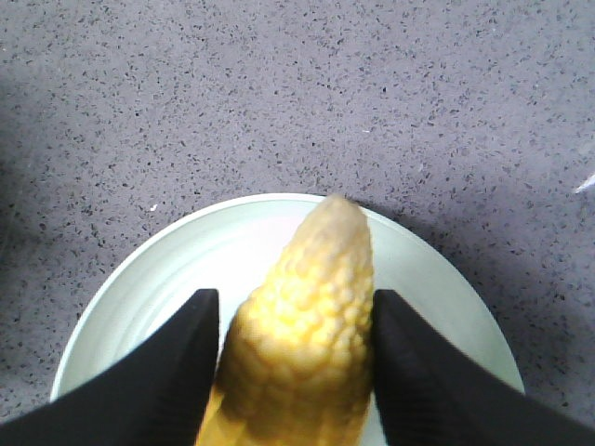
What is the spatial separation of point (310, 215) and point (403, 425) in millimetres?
52

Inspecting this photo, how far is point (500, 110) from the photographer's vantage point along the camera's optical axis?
23.9 centimetres

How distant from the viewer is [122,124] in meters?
0.266

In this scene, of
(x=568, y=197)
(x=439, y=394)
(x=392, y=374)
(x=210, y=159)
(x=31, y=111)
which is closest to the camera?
(x=439, y=394)

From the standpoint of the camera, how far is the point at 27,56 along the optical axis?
0.934ft

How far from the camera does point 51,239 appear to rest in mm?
252

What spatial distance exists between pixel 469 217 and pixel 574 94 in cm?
8.6

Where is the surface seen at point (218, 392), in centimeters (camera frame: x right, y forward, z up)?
(-1.9, 11.4, -4.5)

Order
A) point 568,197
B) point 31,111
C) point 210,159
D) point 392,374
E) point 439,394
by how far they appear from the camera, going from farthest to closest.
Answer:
point 31,111
point 210,159
point 568,197
point 392,374
point 439,394

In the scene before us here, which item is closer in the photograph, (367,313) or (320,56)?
(367,313)

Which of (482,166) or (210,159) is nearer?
(482,166)

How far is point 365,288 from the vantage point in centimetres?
10.8

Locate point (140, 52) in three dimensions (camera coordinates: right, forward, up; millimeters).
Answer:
(-92, 278, 96)

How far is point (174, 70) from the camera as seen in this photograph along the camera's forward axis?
0.272 metres

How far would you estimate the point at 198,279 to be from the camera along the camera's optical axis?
22.8 cm

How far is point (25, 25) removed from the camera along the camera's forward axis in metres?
0.290

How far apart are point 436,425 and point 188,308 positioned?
0.061 m

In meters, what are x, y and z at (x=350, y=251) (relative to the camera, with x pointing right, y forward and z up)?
(0.013, 0.107, -0.010)

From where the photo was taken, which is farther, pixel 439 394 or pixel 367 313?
pixel 367 313

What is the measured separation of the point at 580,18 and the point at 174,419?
0.916 feet

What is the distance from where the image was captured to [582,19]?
0.247 meters

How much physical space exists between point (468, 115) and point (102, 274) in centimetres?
20.9

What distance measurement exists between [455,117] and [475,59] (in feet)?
0.121
